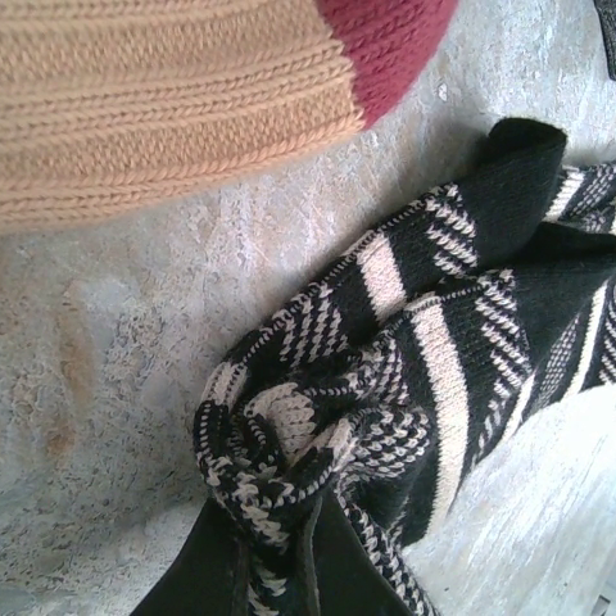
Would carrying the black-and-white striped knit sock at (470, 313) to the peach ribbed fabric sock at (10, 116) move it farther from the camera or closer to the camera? closer
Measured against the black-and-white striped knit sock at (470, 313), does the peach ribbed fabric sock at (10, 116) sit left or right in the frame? left
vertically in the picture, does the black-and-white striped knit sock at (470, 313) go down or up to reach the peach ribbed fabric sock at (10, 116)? up
